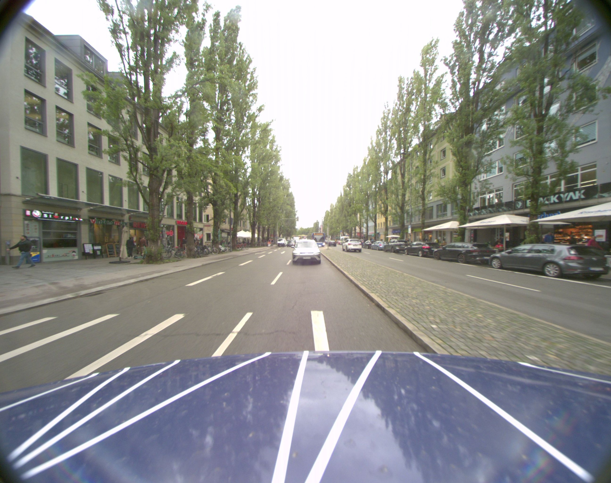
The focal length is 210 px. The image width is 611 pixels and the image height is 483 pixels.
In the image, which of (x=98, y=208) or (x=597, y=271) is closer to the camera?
(x=597, y=271)

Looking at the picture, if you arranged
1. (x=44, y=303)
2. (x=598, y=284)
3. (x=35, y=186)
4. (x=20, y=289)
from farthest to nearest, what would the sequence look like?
(x=35, y=186)
(x=598, y=284)
(x=20, y=289)
(x=44, y=303)

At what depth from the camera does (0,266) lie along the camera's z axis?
12787 millimetres

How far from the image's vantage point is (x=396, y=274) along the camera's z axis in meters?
8.93

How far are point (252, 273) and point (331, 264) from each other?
4.79m

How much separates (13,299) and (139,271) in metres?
5.42

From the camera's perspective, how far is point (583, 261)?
839 cm

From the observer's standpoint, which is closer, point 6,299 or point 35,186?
point 6,299

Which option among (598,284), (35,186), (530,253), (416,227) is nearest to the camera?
(598,284)

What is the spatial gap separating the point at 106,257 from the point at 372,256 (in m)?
23.4

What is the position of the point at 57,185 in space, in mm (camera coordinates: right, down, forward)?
(-17335, -4068, 14925)

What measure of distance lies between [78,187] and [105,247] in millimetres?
5031

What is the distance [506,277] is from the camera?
9.22m

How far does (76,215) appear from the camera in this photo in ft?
52.9

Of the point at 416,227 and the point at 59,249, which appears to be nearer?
the point at 59,249

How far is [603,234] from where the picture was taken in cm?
1534

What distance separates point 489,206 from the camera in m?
23.3

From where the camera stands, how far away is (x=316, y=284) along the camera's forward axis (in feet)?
25.7

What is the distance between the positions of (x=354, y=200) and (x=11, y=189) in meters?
66.3

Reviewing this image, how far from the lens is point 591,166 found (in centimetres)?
1687

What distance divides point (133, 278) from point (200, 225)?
88.0 feet

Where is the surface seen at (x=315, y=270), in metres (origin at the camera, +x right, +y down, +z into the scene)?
(0.44, 1.38, 11.05)

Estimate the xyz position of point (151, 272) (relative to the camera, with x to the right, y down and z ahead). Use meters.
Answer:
(-8.31, 1.51, 11.50)
